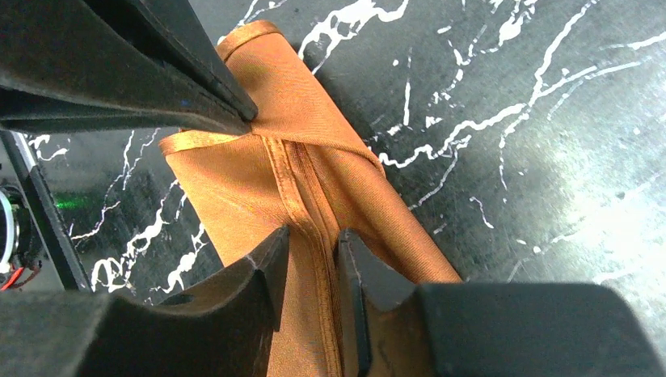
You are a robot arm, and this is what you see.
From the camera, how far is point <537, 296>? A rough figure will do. 3 cm
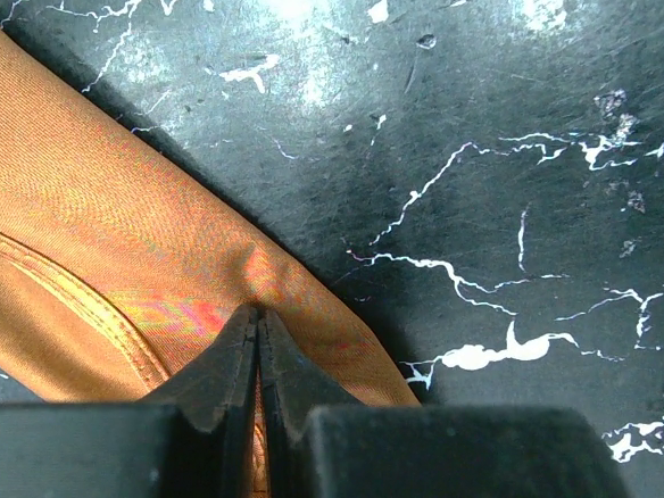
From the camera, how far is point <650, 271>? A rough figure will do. 13 cm
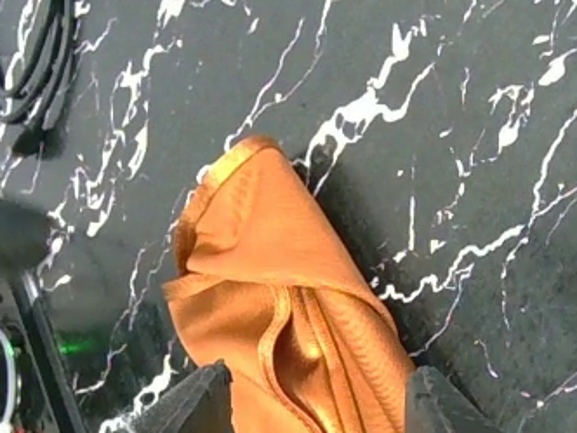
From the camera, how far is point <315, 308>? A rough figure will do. 27 cm
